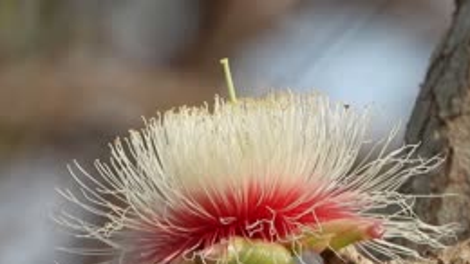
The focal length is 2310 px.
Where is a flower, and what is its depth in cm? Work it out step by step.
Position in the image: (237, 194)
Opposite edges: (60, 223), (436, 158)
Size in the image = √((436 − 60)² + (223 − 158)²) = 382 px
True size ≈ 7.5 cm
Depth = focal length × true size ÷ size in the image = 2310 × 7.5 ÷ 382 = 45.4 cm
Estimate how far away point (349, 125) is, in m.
0.456
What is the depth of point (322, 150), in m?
0.457
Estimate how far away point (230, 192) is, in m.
0.451
